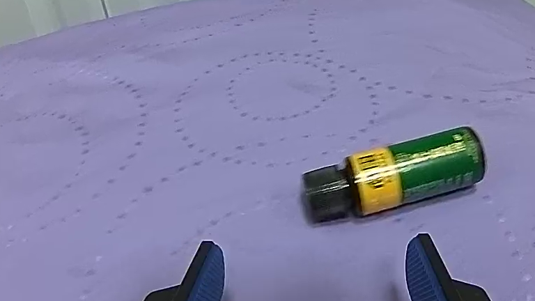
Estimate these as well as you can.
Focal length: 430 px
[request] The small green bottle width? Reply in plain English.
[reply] Something like 0.9 inches.
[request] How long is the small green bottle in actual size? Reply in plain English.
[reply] I make the small green bottle about 2.8 inches.
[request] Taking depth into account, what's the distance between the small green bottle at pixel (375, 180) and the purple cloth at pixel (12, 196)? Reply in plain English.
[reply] About 6.9 inches apart.
